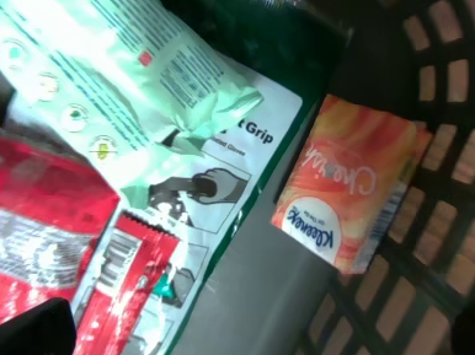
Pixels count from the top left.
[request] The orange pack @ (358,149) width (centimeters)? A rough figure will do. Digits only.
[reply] 5
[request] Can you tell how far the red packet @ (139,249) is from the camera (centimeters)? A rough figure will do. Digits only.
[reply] 20
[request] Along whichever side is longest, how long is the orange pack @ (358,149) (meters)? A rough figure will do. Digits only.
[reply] 0.07
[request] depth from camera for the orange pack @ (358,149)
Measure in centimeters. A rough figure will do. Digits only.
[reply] 18
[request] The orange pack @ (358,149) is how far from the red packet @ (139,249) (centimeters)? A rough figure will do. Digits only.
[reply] 12
